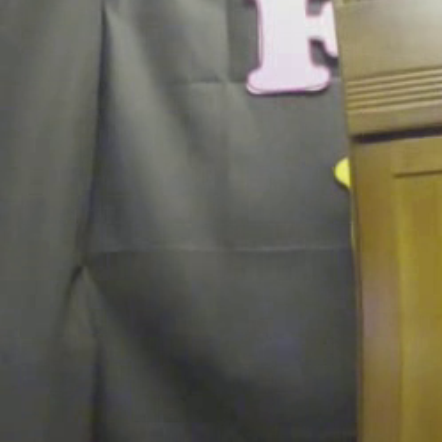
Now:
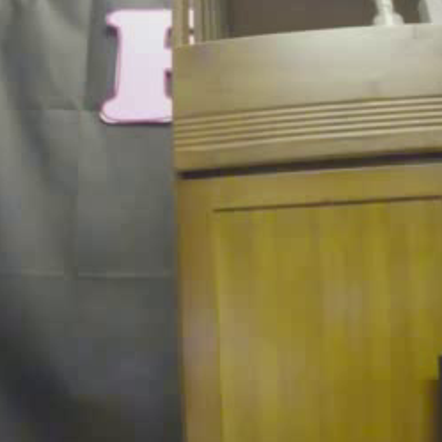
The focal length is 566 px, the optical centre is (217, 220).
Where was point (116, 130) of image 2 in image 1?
[264, 101]
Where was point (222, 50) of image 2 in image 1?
[383, 9]
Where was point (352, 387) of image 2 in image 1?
out of view
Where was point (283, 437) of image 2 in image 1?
out of view
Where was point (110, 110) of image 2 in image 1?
[256, 81]
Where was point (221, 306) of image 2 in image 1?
[404, 278]
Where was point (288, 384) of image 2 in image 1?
out of view
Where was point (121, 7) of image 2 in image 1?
out of view
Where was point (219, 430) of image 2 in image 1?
[398, 413]
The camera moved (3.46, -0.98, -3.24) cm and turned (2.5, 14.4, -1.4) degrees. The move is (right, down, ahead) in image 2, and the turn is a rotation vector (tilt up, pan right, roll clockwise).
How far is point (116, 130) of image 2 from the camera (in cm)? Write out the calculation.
In image 1: (264, 101)
Lens distortion: too large to triangulate
Depth by eye ≈ 123.6 cm
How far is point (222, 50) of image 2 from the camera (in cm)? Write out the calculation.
In image 1: (383, 9)
Lens distortion: too large to triangulate
Depth by eye ≈ 58.7 cm
